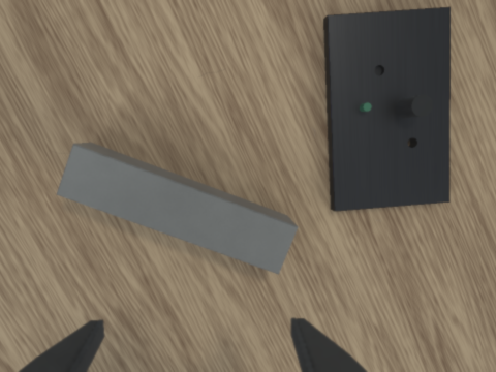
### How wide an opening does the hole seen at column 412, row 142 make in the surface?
~7 mm

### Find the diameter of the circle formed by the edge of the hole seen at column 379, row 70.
~7 mm

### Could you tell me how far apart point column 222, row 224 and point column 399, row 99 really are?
~144 mm

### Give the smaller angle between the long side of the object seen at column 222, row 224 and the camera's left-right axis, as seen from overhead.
~21 deg

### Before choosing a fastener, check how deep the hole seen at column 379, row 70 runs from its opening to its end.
~4 mm

